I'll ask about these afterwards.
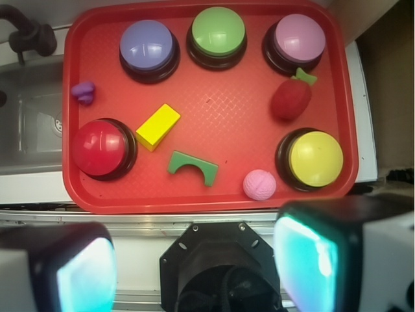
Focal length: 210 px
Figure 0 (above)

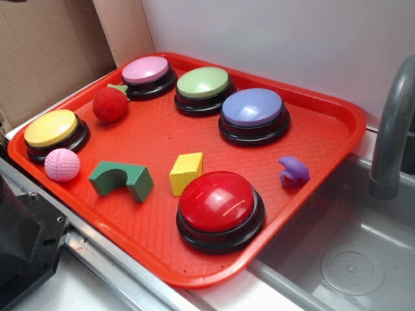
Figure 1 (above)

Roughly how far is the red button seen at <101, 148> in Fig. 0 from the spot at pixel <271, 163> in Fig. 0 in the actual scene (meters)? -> 0.23 m.
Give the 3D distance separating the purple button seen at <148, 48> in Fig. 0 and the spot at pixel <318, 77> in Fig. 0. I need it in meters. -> 0.25 m.
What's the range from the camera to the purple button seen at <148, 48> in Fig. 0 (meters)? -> 0.27 m.
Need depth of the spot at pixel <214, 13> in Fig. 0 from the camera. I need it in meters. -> 0.28 m.
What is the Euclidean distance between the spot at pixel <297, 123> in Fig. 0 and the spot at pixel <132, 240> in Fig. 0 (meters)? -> 0.28 m.
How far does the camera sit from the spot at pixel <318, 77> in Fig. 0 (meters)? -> 0.30 m.
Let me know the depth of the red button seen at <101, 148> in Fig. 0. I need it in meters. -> 0.27 m.
